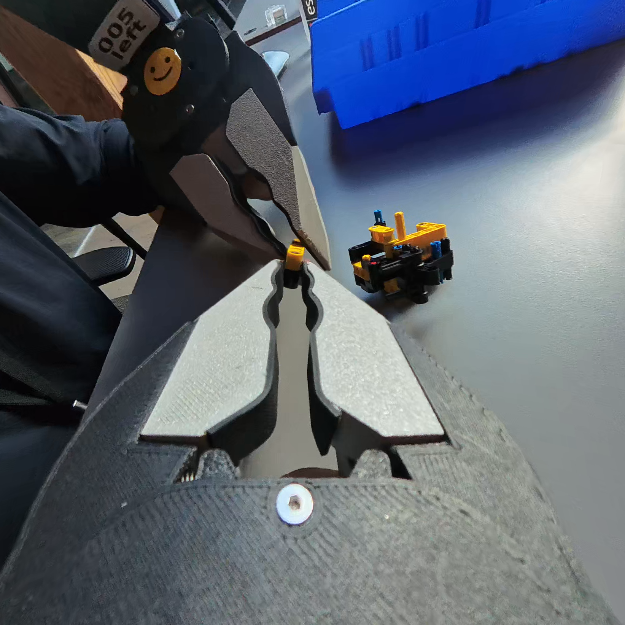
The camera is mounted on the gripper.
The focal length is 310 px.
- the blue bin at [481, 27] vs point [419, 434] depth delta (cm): 18.4
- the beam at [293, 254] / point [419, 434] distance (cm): 9.5
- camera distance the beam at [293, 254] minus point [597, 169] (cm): -6.7
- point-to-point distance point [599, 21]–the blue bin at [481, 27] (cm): 9.4
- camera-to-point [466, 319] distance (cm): 18.2
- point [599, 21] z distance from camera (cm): 25.3
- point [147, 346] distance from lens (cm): 24.8
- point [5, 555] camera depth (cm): 23.0
